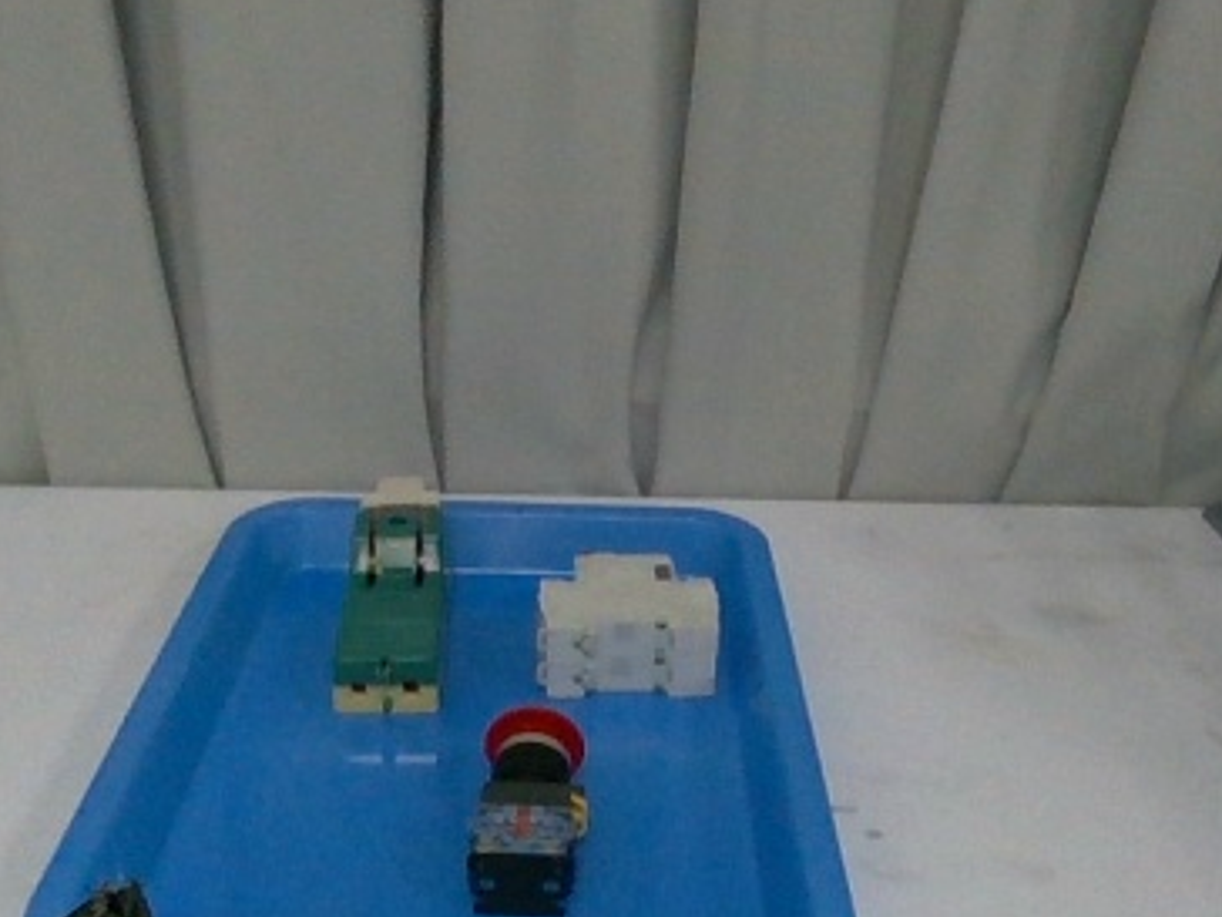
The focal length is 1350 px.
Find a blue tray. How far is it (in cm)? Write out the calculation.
Location: (293, 834)
Edge pixels: (114, 742), (815, 765)
Size in pixels = √((815 - 114)² + (765 - 742)²) = 701 px
True size ≈ 26.1 cm
Depth = focal length × true size / size in pixels = 1350 × 26.1 / 701 = 50.3 cm
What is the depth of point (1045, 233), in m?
0.66
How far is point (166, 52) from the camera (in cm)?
61.5
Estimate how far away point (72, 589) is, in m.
0.66
